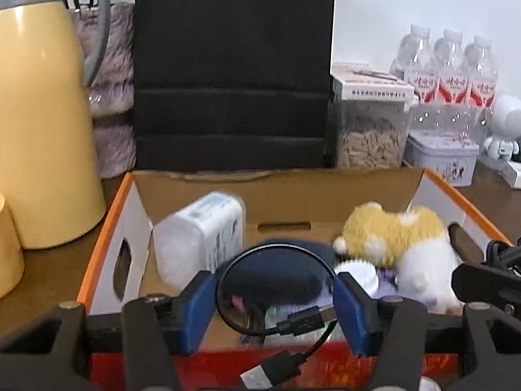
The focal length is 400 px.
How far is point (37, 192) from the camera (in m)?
0.35
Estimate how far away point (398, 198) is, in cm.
44.7
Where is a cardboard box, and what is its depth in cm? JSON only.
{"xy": [285, 184], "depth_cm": 41.6}
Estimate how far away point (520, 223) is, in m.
0.47
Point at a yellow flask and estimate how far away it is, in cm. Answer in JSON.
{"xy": [29, 122], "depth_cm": 32.4}
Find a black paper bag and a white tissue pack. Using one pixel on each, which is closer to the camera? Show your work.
Black paper bag: pixel (234, 42), depth ~ 47.4 cm
White tissue pack: pixel (199, 234), depth ~ 31.4 cm
Comparison: 31.4 < 47.4
Answer: white tissue pack
